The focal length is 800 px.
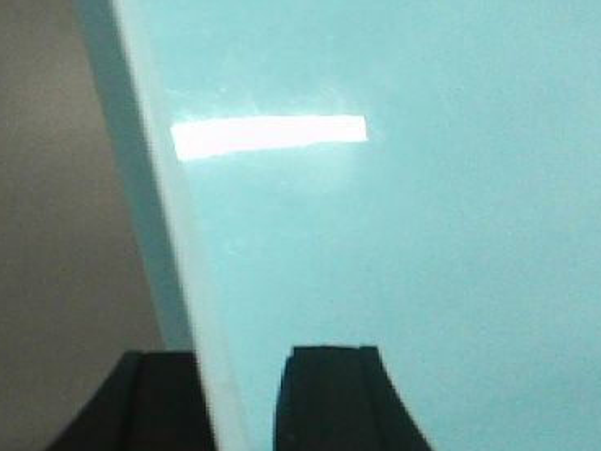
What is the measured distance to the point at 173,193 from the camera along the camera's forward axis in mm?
106

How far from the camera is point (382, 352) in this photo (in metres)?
0.193

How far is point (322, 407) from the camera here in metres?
0.092

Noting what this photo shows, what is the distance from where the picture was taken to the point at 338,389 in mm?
96

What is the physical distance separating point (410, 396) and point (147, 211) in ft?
0.291

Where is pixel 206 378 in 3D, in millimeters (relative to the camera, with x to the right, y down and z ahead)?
(-11, 18, 96)

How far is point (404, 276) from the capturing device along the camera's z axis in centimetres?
19.4

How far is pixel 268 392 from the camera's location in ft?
0.611

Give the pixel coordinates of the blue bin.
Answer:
[469,224]

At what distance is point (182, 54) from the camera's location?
0.187 m

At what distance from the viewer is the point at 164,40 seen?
0.189m

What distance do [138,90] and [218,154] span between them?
7.5 cm

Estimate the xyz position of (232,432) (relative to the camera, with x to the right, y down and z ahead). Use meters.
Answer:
(-0.008, 0.023, 0.092)
